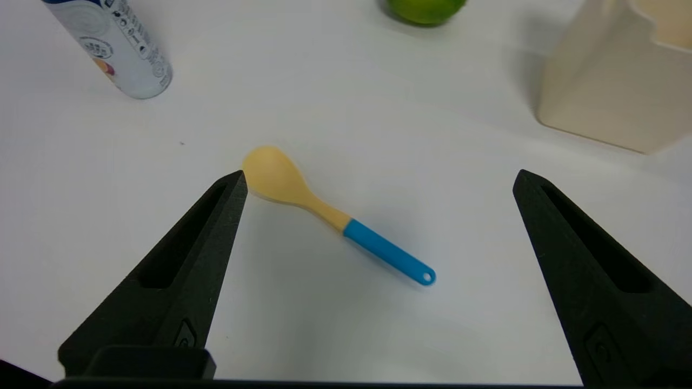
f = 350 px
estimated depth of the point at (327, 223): 28.2 cm
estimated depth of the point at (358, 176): 29.8 cm
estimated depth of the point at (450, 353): 24.8 cm
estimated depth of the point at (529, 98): 32.9 cm
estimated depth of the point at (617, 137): 30.3 cm
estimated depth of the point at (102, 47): 25.9 cm
